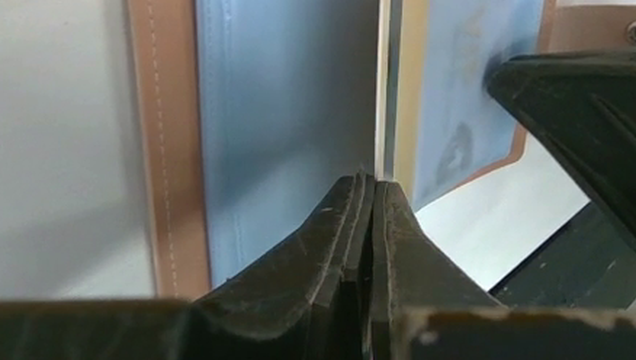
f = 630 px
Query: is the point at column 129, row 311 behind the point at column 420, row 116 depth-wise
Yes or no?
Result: No.
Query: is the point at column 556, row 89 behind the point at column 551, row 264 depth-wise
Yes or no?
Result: No.
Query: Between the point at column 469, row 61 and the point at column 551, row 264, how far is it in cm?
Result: 16.7
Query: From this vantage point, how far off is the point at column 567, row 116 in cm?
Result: 19.9
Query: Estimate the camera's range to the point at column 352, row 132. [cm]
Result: 19.0
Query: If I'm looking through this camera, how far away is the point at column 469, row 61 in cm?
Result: 20.8
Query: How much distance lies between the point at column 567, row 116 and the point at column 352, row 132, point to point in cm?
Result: 7.2
